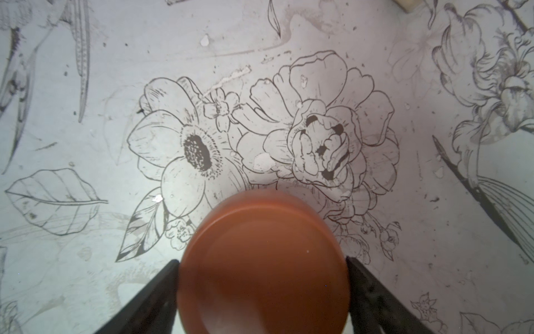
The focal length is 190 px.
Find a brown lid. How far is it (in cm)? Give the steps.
Position in the image: (264, 277)
Edges: (181, 262), (345, 262)
Apparent span = 345 - 181 = 164 px
True span ~ 7.2 cm
Depth = focal length * true span / apparent span = 190 * 7.2 / 164 = 8.3 cm
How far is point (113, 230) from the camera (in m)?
0.120
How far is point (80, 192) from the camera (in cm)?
11.8
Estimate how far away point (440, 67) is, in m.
0.126
